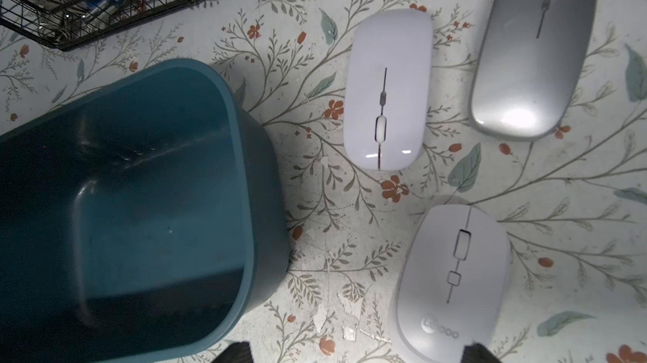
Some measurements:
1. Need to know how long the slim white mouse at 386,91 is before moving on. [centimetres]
It's about 11.0 centimetres long.
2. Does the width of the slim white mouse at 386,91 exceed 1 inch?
yes
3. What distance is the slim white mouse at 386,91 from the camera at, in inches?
It's 6.8 inches away.
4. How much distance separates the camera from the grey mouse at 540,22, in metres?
It's roughly 0.154 metres from the lens.
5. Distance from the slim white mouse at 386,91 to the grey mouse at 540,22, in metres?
It comes to 0.097 metres.
